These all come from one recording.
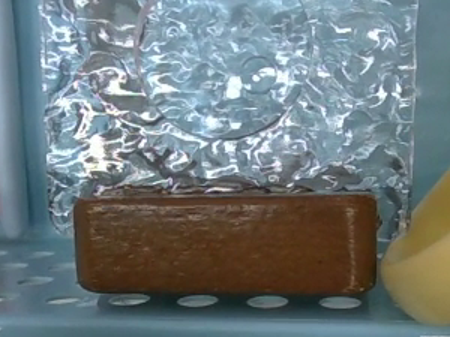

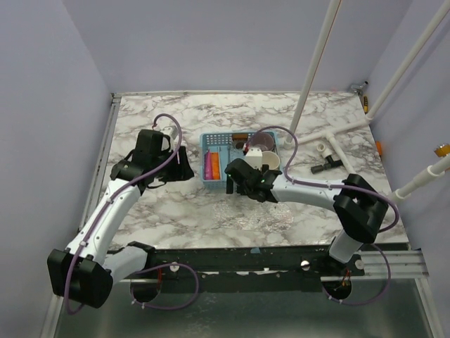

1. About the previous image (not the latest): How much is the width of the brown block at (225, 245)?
1.8 cm
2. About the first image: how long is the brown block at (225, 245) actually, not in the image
5.6 cm
